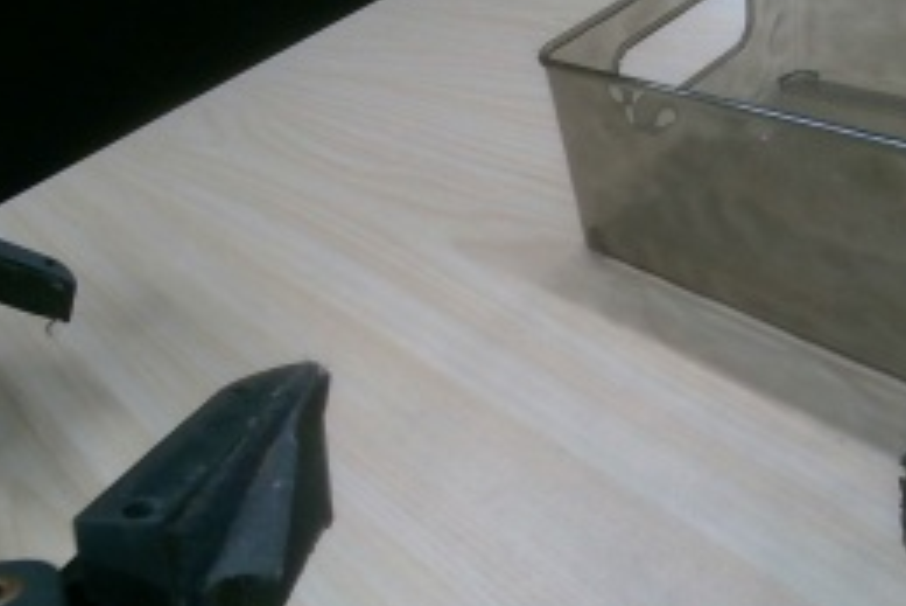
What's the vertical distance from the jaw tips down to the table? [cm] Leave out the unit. 9
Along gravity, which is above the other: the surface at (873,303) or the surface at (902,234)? surface at (902,234)
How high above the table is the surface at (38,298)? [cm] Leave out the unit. 4
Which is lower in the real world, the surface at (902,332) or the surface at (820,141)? surface at (902,332)
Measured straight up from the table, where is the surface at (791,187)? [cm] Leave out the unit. 6
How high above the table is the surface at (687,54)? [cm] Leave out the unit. 0
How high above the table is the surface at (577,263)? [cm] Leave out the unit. 0
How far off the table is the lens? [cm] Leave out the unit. 18
